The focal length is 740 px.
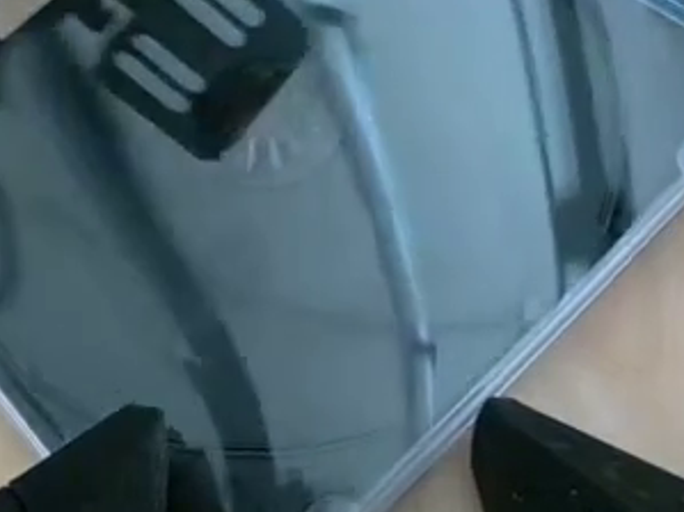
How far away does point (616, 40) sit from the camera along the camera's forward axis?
14.4 centimetres

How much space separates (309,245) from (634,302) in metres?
0.05

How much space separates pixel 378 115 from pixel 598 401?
61mm

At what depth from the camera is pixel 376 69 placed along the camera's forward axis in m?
0.14

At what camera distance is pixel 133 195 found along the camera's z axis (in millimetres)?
132

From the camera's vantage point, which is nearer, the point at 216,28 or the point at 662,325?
the point at 662,325

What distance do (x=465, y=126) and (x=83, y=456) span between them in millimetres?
88

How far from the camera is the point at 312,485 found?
11.0cm

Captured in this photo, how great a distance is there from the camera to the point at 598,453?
0.289 feet

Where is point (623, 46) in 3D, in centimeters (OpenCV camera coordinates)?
(5.0, -3.8, 14.3)

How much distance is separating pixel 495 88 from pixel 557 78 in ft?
0.04

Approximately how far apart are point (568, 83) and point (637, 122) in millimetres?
14

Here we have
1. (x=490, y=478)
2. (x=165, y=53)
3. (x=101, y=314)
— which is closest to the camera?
(x=490, y=478)

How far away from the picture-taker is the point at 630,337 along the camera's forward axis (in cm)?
12.3

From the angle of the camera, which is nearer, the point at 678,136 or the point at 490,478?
the point at 490,478

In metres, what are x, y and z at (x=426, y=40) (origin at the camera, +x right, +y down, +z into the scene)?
(0.015, -0.040, 0.144)

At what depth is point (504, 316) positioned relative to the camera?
0.400ft

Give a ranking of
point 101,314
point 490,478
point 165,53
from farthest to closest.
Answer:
point 165,53, point 101,314, point 490,478

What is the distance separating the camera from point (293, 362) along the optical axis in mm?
118

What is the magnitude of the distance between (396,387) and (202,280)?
37 mm

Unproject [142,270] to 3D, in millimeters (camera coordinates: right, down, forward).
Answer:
(-35, 3, 126)

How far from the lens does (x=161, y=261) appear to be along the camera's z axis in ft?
0.41

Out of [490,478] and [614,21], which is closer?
[490,478]
